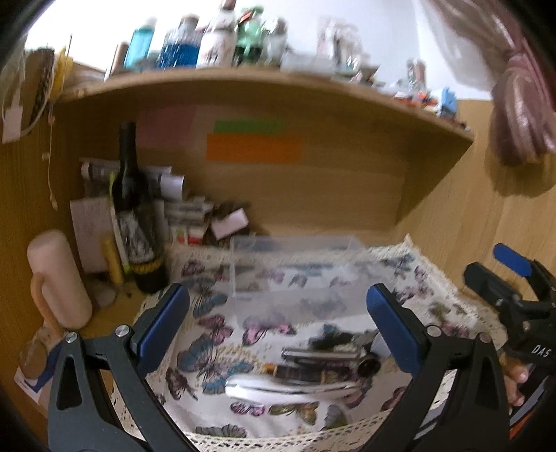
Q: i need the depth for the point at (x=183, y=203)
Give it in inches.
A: about 14.6 in
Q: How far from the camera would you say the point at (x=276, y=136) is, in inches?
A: about 17.2 in
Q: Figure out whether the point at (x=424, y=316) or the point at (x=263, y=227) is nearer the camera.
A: the point at (x=424, y=316)
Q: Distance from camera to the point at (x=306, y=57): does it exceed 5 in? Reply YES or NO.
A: YES
